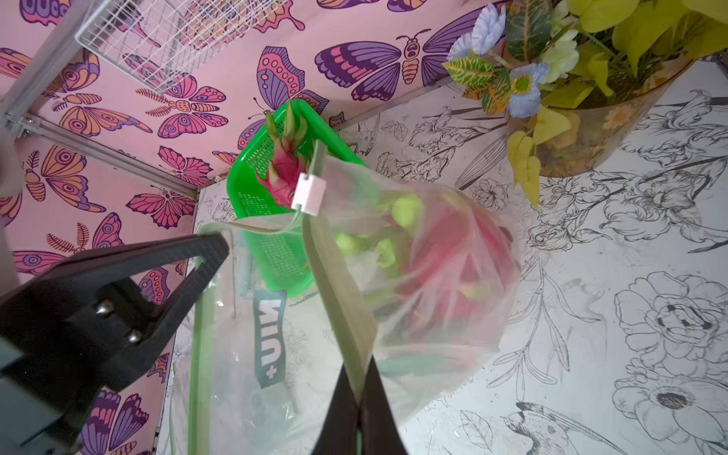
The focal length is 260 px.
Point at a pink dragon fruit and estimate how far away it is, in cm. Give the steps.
Position in the image: (286, 165)
Edges: (276, 202), (291, 107)
Apparent span = sqrt((291 - 276)^2 + (202 - 107)^2) = 96 px
True span ≈ 19.1 cm
Depth = focal length * true span / apparent span = 260 * 19.1 / 96 = 51.7 cm
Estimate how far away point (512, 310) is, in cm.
36.2
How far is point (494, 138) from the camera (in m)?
0.444
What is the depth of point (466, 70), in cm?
25.0
